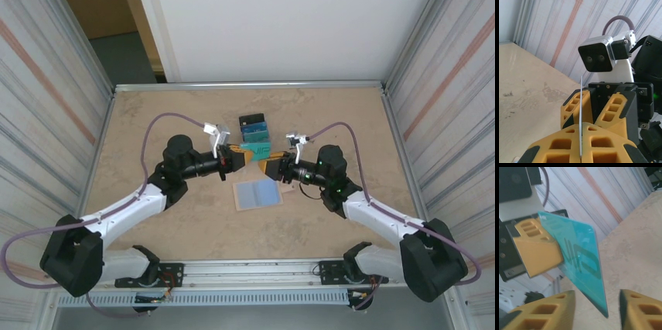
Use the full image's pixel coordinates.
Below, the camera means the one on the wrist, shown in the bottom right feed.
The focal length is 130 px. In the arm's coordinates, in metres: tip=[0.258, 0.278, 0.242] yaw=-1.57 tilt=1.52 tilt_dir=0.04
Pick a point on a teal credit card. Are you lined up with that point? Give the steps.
Teal credit card: pixel (574, 248)
Spot straight below the gripper: (598, 295)
Offset right in the picture ≈ 0.012 m (measured in the arm's xy plane; from this camera angle, the point appears left of the landing spot)
Offset up in the picture ≈ 0.001 m
Picture right, in the arm's axes = (cos(yaw), sin(yaw)) = (cos(-1.57), sin(-1.57)) = (0.001, -1.000)
Picture up, in the arm's axes = (-sin(yaw), cos(yaw)) = (1.000, 0.001)
Move = offset right × picture right + offset up × picture up = 0.012 × (0.001, -1.000) + 0.001 × (1.000, 0.001) = (0.001, -0.012) m
New position = tip + move = (0.258, 0.278) + (0.001, -0.012) = (0.259, 0.266) m
Length of the move = √(0.001² + (-0.012)²) = 0.012 m
Lined up (within 0.02 m)? 0.012 < 0.02, so yes
